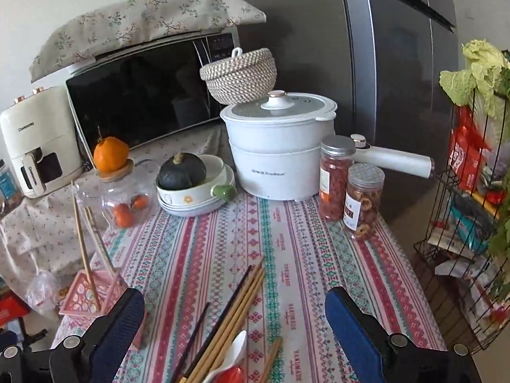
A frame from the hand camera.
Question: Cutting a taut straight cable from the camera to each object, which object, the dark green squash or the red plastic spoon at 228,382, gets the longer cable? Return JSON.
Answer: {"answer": "the dark green squash"}

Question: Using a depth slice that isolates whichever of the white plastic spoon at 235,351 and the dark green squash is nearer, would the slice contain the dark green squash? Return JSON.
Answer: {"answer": "no"}

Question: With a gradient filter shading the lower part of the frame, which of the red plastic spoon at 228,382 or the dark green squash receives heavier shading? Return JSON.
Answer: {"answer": "the red plastic spoon"}

